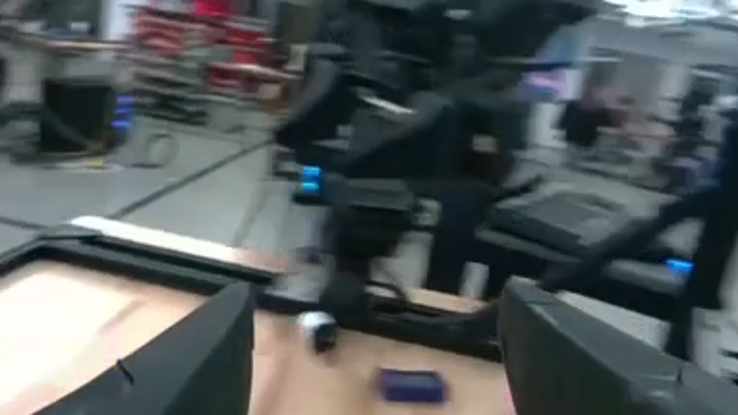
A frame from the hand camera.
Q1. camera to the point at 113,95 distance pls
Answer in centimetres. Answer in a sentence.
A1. The point at 113,95 has a depth from the camera of 443 centimeters.

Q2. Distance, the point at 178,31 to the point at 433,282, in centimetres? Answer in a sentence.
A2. In the real scene, the point at 178,31 and the point at 433,282 are separated by 465 centimeters, point to point.

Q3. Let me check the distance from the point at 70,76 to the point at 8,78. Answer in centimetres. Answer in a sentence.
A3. The distance from the point at 70,76 to the point at 8,78 is 50 centimeters.

